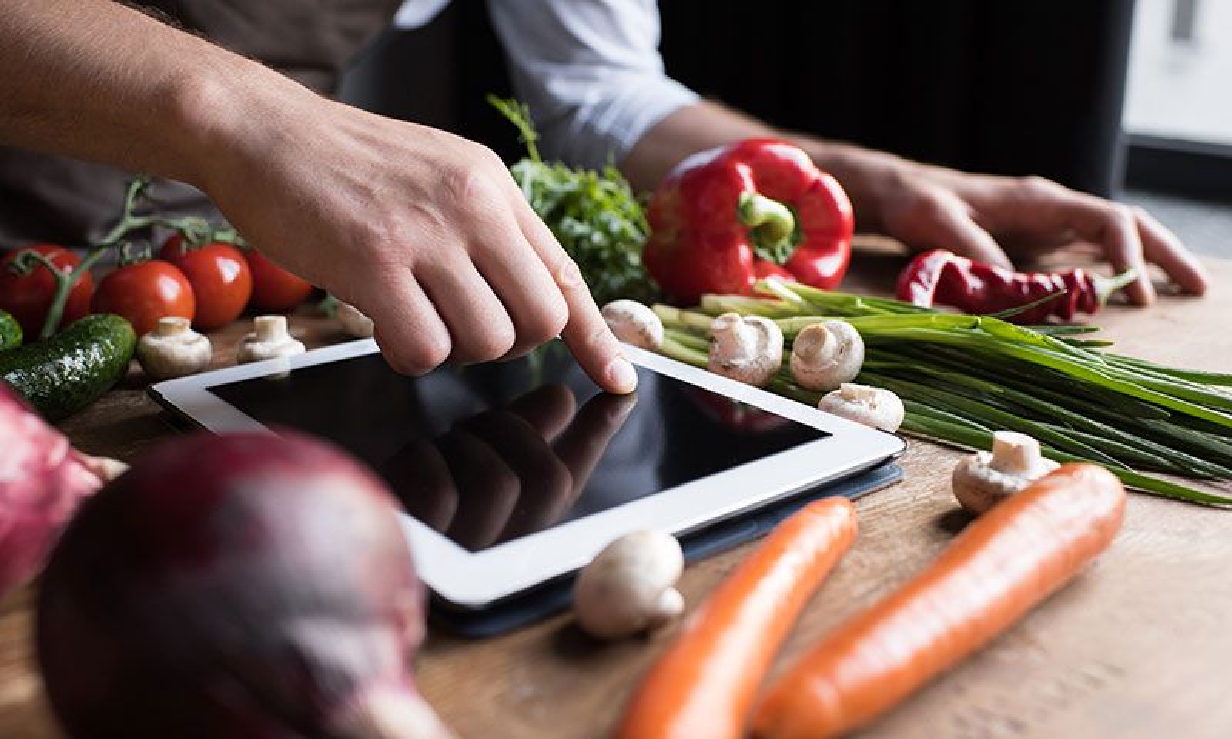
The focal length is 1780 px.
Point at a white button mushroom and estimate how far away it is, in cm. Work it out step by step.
Location: (630, 585)
Endpoints: (581, 627), (678, 544)
Apparent size = sqrt((678 - 581)**2 + (627 - 544)**2) = 128 px
True size ~ 4.1 cm
Depth = focal length * true size / apparent size = 1780 * 4.1 / 128 = 57.0 cm
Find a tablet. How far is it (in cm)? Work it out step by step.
Location: (538, 450)
Endpoints: (150, 388), (901, 450)
Apparent size = sqrt((901 - 150)**2 + (450 - 388)**2) = 754 px
True size ~ 29.6 cm
Depth = focal length * true size / apparent size = 1780 * 29.6 / 754 = 69.9 cm
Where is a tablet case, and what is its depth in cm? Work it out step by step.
Location: (689, 545)
Endpoints: (444, 628), (901, 471)
Apparent size = sqrt((901 - 444)**2 + (628 - 471)**2) = 483 px
True size ~ 16.3 cm
Depth = focal length * true size / apparent size = 1780 * 16.3 / 483 = 60.1 cm
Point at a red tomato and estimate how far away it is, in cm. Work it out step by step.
Location: (145, 294)
Endpoints: (94, 294), (191, 293)
Apparent size = sqrt((191 - 94)**2 + (294 - 293)**2) = 97 px
True size ~ 4.9 cm
Depth = focal length * true size / apparent size = 1780 * 4.9 / 97 = 89.9 cm
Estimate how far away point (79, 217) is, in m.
1.10
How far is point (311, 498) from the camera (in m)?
0.49
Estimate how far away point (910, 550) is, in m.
0.65
